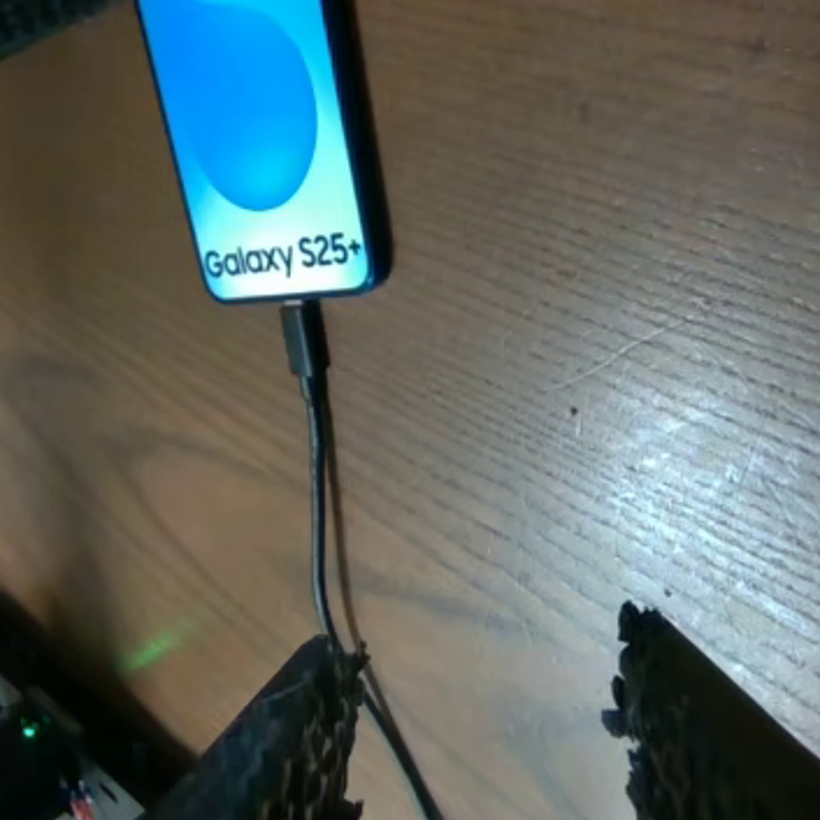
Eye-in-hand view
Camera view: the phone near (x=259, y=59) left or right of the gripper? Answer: left
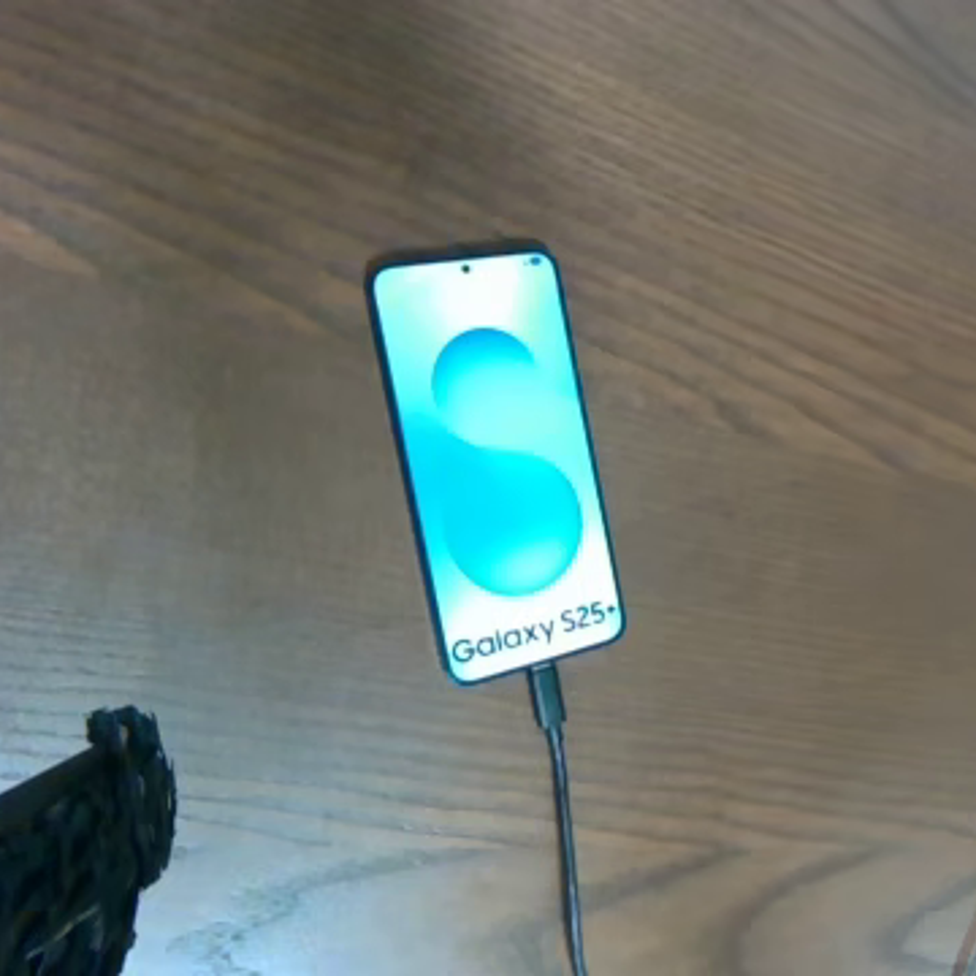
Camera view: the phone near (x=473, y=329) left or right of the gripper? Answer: left
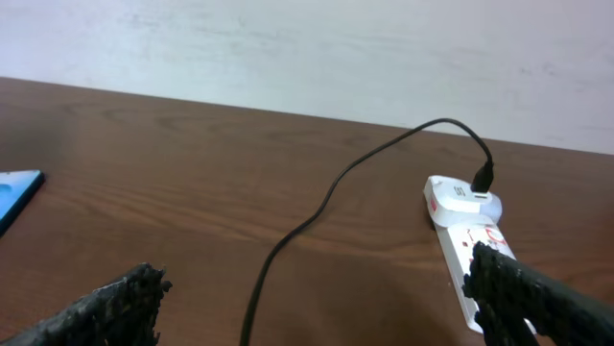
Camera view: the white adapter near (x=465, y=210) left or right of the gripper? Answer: right
